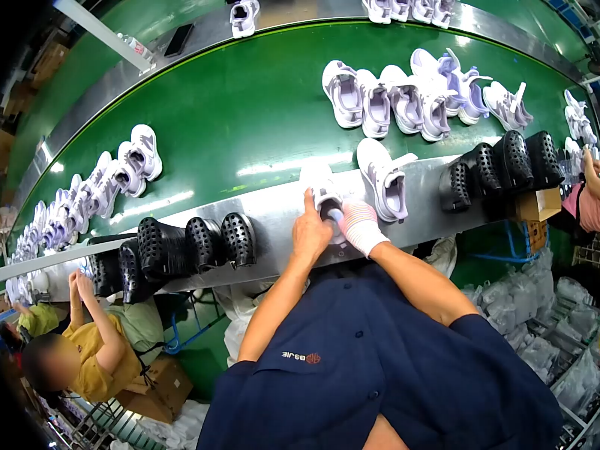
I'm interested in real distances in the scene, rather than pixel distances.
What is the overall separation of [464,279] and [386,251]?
1472 mm

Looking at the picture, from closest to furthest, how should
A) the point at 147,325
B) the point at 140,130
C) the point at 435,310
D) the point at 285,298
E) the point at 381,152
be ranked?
the point at 435,310
the point at 285,298
the point at 381,152
the point at 140,130
the point at 147,325

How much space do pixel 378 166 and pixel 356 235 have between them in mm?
188

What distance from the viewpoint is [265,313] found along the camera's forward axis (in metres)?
0.373

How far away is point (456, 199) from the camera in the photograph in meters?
0.472

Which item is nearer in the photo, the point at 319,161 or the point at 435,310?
the point at 435,310

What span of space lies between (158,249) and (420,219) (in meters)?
0.663

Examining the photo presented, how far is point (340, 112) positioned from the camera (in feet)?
1.831

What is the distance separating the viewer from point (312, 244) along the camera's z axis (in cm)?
44.8

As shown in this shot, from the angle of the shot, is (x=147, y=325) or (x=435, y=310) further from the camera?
(x=147, y=325)

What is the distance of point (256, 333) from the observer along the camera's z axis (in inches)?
13.81

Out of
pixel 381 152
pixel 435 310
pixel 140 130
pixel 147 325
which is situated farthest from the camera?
pixel 147 325

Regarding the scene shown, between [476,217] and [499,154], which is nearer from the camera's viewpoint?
[499,154]

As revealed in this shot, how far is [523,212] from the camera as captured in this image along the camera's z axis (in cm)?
52.3

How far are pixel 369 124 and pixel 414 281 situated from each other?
429 mm

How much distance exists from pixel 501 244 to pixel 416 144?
1.319 m

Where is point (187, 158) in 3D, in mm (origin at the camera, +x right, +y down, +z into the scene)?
(-362, -210, 649)

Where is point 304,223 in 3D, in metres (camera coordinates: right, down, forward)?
(0.010, -0.004, 0.476)

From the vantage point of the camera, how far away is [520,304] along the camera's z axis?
94.5 centimetres

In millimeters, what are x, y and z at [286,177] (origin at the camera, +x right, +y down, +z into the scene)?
(-39, -132, 628)

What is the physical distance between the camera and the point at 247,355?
323 mm

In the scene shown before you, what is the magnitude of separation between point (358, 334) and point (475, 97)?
2.592 feet

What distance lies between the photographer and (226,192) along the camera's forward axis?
2.072 feet
